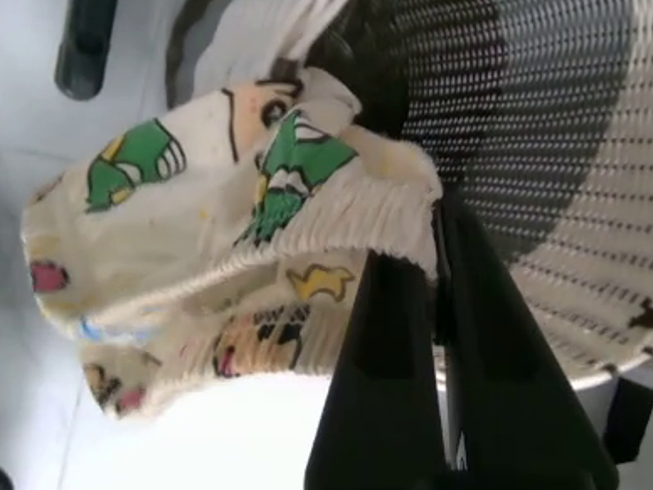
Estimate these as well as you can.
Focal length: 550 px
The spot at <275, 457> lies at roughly 31 in from the camera.
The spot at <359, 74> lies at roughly 27 in from the camera.
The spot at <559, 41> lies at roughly 22 in from the camera.
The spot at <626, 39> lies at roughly 20 in from the camera.
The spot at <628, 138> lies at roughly 18 in from the camera.
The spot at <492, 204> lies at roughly 21 in from the camera.
